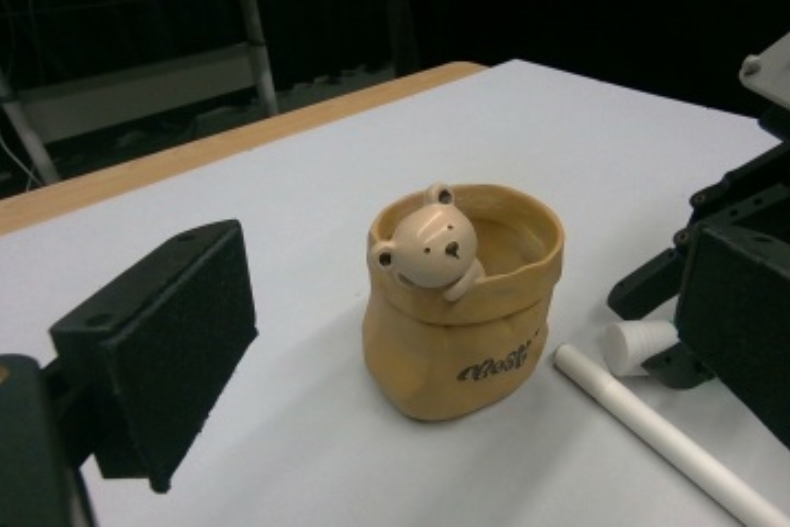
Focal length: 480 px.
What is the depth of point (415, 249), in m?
0.149
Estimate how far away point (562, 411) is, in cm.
21.5
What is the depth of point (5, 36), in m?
1.450
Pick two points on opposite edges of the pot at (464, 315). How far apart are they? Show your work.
Physical size ≈ 10.3 cm
Edges: (456, 418), (469, 185)
Size in the image = √((469 - 456)² + (418 - 185)²) = 233 px
